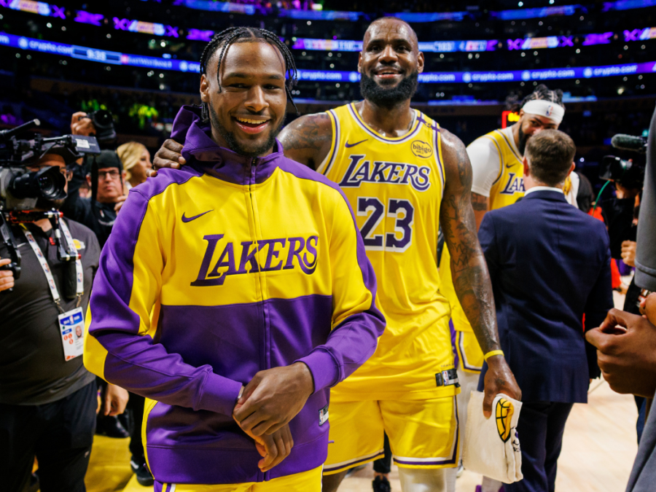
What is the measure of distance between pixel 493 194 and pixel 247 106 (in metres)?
2.64

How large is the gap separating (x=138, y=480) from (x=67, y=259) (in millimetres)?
1791

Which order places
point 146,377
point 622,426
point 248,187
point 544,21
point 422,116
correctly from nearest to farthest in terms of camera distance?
point 146,377, point 248,187, point 422,116, point 622,426, point 544,21

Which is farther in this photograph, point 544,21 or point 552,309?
point 544,21

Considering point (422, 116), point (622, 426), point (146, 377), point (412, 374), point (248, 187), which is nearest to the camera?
point (146, 377)

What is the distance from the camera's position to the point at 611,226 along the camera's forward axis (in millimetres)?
3711

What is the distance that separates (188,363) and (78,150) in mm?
1673

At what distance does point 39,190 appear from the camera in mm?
2238

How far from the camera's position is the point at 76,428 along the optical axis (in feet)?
8.02

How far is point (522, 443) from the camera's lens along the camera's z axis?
2497 millimetres

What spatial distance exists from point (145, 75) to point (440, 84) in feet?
51.3

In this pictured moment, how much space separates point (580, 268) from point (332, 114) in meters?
1.39

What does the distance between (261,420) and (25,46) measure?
2629cm

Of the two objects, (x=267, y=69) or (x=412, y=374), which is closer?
(x=267, y=69)

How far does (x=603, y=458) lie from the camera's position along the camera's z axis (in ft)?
12.5

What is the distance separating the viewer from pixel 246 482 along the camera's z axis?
131cm

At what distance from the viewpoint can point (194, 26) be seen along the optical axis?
28.3 metres

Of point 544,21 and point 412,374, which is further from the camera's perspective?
point 544,21

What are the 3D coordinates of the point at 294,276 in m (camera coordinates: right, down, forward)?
(-0.09, 0.08, 1.40)

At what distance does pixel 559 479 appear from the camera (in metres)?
3.53

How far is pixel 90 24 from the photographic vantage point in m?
24.9

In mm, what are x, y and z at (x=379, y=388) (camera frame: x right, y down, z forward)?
(196, 549, 2051)

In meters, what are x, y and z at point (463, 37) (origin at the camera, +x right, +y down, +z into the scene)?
(7.55, -11.68, 30.07)
